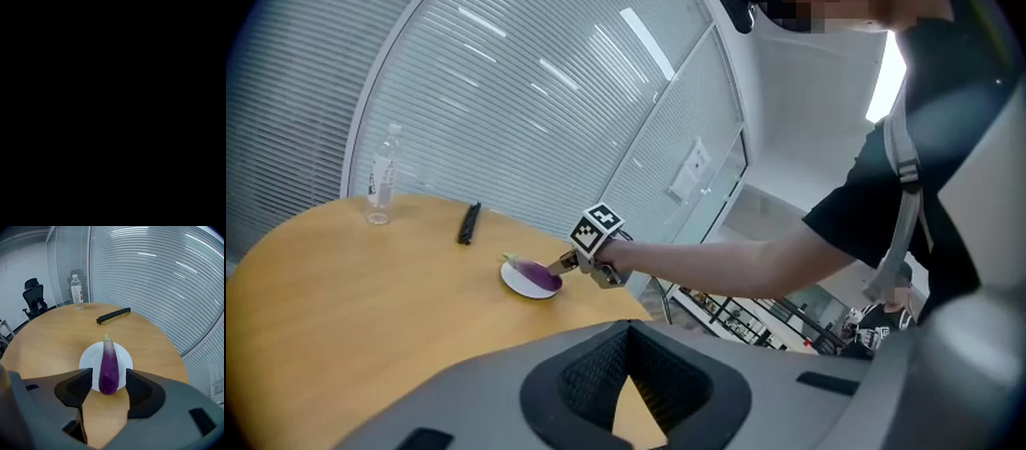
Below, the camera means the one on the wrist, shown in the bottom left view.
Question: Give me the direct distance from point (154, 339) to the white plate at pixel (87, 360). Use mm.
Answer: 315 millimetres

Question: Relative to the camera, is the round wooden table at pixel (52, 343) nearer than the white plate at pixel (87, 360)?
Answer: nope

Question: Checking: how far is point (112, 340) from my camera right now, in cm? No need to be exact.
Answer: 27 centimetres

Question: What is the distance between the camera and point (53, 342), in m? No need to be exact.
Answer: 0.22 metres

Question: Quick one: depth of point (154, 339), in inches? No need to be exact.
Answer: 12 inches

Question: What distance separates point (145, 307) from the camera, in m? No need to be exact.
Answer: 0.41 metres

